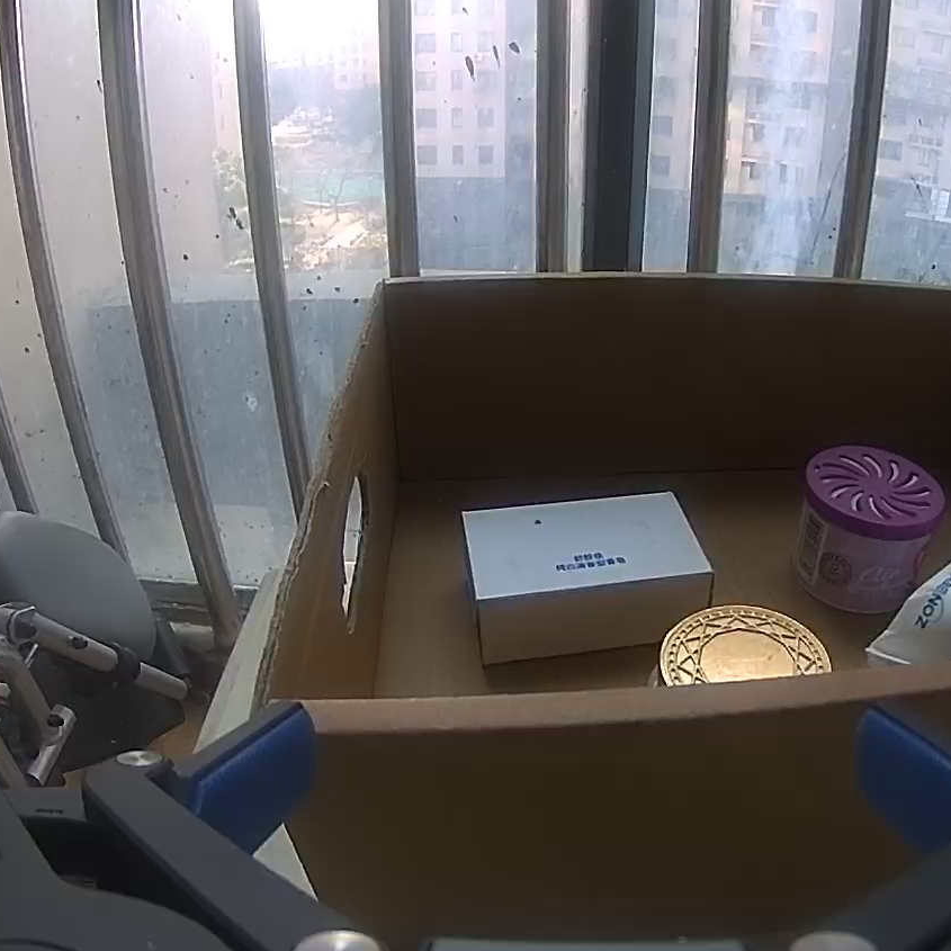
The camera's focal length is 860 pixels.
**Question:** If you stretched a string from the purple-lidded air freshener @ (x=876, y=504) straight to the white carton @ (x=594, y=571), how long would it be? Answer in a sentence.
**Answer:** I'd say 11.9 centimeters.

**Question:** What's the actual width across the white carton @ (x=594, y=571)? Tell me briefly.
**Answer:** roughly 9.1 centimeters

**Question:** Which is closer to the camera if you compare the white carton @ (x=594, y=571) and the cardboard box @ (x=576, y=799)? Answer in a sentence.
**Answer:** The cardboard box is closer.

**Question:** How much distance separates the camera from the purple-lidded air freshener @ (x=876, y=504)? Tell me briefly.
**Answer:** Somewhere near 33.8 centimeters.

